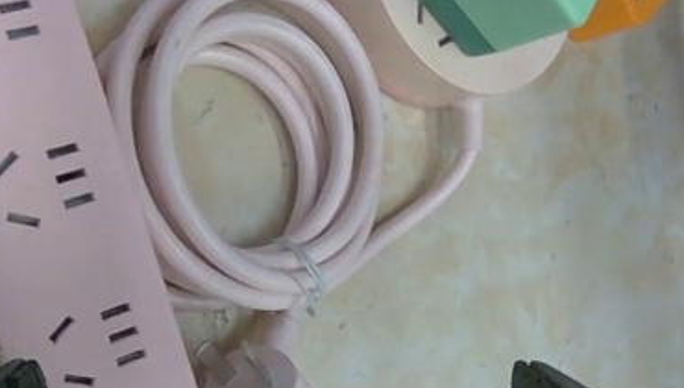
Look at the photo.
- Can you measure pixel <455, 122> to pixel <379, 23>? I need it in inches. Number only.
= 2.7
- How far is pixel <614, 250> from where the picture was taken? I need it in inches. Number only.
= 15.0
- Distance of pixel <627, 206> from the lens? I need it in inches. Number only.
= 15.3
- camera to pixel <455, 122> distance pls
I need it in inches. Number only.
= 12.7
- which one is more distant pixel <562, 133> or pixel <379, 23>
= pixel <562, 133>
